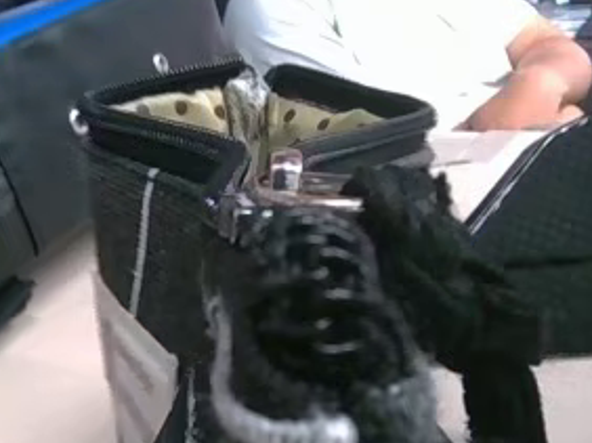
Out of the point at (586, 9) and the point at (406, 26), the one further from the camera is the point at (586, 9).
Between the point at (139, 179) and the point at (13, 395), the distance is 26.3 centimetres.
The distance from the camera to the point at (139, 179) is 11.6 centimetres.
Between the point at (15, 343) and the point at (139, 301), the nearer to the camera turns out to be the point at (139, 301).
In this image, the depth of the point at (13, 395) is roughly 34.5 centimetres.
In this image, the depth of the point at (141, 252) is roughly 12.0 centimetres.
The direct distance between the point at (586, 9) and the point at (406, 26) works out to 50.6 centimetres.
